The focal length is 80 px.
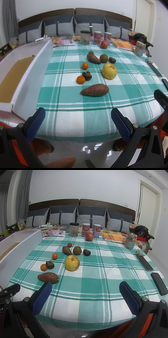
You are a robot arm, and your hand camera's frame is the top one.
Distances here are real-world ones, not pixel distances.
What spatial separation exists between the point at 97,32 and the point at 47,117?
2.180ft

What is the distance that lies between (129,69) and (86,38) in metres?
0.41

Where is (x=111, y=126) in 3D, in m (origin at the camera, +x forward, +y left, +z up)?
(0.189, -0.080, -0.117)

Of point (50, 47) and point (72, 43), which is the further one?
point (72, 43)

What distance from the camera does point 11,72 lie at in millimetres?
335

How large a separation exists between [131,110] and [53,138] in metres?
0.25

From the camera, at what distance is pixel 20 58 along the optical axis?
17.57 inches

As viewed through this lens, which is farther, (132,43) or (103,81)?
(132,43)

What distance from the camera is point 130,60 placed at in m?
0.47

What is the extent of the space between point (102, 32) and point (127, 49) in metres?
0.89

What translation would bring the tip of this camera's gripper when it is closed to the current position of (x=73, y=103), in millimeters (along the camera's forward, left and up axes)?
(107, 20, -24)

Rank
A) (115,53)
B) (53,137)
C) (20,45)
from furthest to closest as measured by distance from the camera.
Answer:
(20,45) → (115,53) → (53,137)

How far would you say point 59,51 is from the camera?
0.51 metres

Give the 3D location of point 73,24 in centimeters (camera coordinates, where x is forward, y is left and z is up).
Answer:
(113.3, 16.7, 108.6)

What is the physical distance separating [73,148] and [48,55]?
2.629 ft

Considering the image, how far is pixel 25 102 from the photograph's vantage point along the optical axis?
0.16 metres

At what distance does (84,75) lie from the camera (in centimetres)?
29.2

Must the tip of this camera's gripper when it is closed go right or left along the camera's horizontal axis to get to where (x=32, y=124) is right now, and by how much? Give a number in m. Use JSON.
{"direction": "left", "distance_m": 0.043}

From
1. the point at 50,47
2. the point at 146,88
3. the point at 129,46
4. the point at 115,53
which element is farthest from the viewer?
the point at 129,46

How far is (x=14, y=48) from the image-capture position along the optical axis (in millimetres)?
935

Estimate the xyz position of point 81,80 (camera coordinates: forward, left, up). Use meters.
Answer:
(0.284, 0.010, 0.012)

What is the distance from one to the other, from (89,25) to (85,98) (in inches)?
54.16

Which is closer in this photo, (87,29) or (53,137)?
(53,137)

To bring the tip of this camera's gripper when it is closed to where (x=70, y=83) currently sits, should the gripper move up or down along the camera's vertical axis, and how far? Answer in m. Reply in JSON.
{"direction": "up", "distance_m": 0.040}

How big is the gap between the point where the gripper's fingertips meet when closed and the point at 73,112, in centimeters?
10.0

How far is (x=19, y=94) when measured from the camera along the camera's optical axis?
0.445 ft

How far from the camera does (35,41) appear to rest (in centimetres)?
103.9
